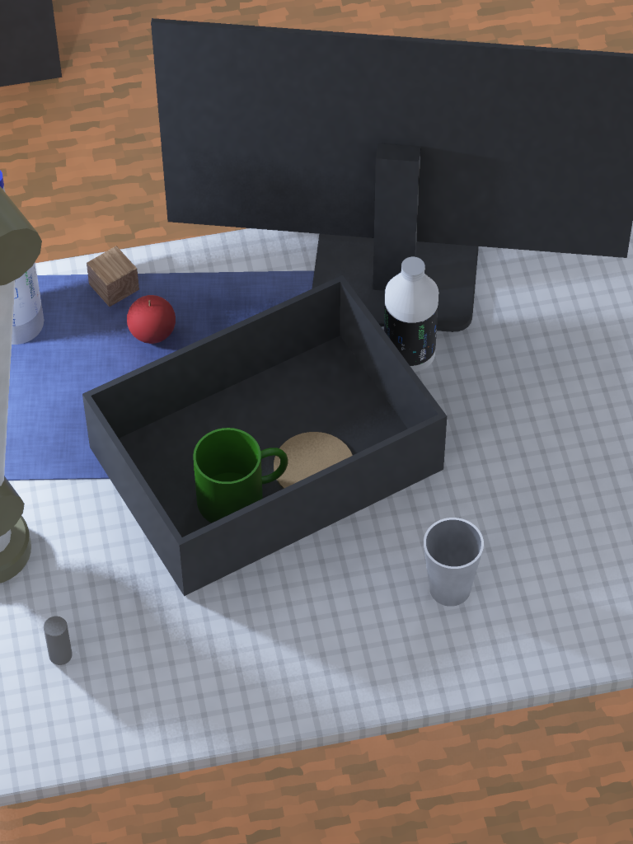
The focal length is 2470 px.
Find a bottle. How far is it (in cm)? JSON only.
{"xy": [412, 313], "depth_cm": 318.3}
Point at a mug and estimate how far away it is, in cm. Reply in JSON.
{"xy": [231, 471], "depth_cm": 318.6}
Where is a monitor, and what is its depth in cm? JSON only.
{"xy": [396, 148], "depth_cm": 314.0}
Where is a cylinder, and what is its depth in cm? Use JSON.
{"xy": [58, 640], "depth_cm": 298.8}
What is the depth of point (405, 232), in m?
3.246
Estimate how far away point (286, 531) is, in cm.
310.2
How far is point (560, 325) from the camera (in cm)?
333.2
